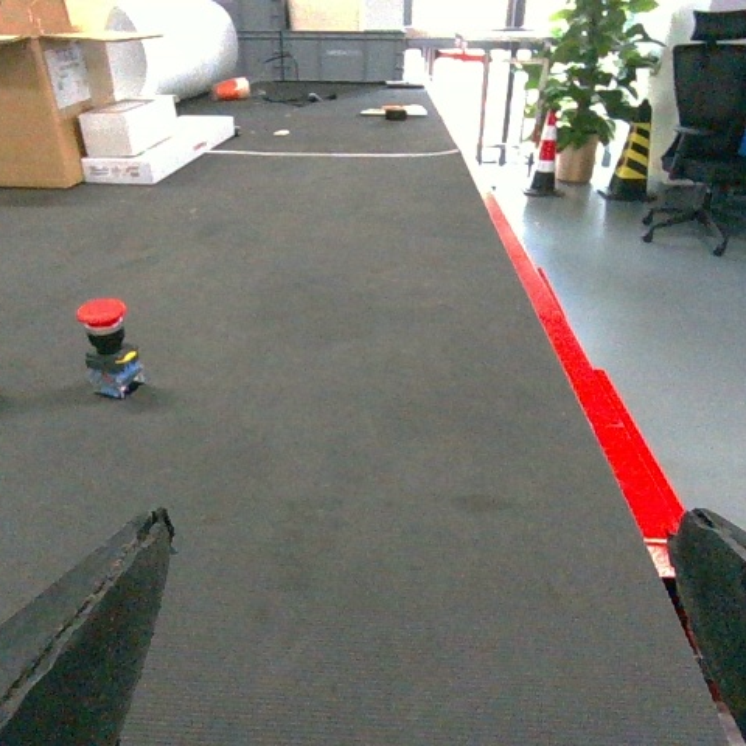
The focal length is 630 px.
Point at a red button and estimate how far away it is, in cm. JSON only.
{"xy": [103, 311], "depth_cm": 50.5}
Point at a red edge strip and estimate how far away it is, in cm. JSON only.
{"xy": [648, 493], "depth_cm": 44.4}
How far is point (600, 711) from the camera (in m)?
0.304
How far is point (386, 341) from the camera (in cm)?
64.3
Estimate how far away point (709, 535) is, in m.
0.089
